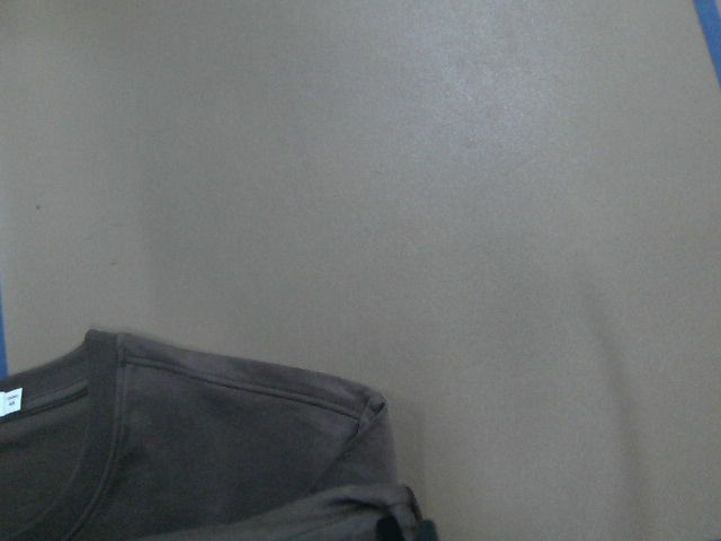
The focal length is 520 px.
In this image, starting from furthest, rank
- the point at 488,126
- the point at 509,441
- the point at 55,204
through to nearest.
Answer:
the point at 55,204 → the point at 488,126 → the point at 509,441

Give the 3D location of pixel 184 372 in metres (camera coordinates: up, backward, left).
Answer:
(-0.052, -0.263, 0.090)

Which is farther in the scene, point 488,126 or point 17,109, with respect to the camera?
point 17,109

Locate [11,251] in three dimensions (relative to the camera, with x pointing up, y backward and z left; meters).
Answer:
(0.009, -0.288, 0.194)

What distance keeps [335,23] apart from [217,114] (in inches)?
3.18

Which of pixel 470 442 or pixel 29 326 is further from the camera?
pixel 29 326

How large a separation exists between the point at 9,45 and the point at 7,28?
0.038 feet

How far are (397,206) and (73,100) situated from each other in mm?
196

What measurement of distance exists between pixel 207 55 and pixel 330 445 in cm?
21.9

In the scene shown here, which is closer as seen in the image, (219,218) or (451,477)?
(451,477)

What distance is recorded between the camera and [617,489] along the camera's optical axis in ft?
0.758

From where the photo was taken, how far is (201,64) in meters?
0.290

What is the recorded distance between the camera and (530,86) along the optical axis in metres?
0.263

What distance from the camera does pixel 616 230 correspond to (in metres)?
0.247

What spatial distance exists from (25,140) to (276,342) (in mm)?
190

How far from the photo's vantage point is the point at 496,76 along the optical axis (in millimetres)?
266

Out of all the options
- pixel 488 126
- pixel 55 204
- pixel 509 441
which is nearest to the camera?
pixel 509 441

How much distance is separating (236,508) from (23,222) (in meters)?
0.195

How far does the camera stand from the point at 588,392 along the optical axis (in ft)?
0.782

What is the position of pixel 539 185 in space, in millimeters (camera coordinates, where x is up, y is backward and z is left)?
(41, -255, -87)

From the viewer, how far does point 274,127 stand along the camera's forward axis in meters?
0.278

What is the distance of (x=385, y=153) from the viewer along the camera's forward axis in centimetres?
26.8

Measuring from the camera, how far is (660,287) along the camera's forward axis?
0.791 feet
